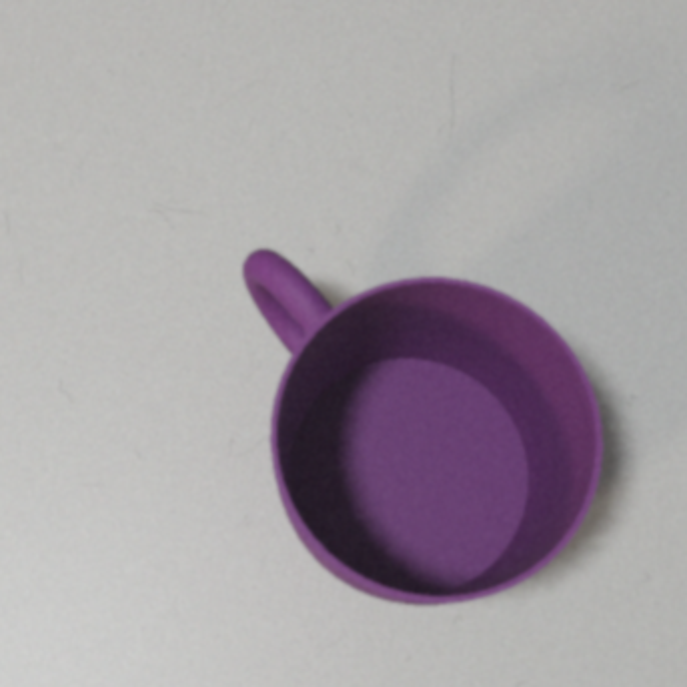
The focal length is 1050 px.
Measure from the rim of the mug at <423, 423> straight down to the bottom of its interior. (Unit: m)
Approximately 0.066 meters

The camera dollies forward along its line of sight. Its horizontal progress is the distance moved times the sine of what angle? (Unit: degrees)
Approximately 16°

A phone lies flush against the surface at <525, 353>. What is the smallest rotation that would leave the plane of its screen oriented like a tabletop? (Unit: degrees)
Approximately 89°

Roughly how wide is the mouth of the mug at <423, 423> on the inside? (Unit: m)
Approximately 0.079 meters

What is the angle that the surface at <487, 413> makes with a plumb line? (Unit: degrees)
Approximately 90°

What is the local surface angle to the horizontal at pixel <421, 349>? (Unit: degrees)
Approximately 85°

